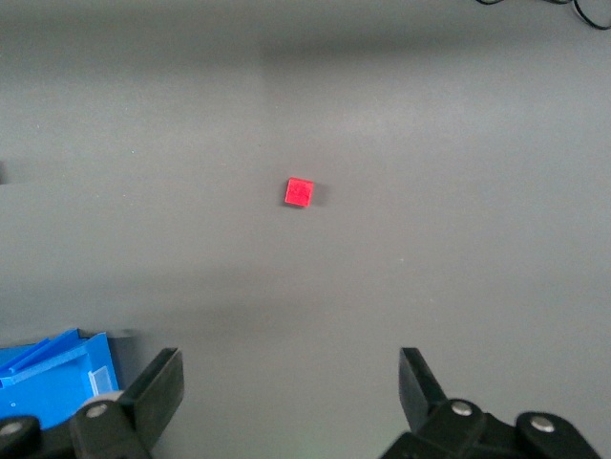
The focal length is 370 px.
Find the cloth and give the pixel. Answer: not in view
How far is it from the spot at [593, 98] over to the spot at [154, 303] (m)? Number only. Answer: 0.757
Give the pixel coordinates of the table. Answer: [287, 383]
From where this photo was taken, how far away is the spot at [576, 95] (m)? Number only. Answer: 0.548
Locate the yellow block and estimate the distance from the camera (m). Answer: no yellow block in this image
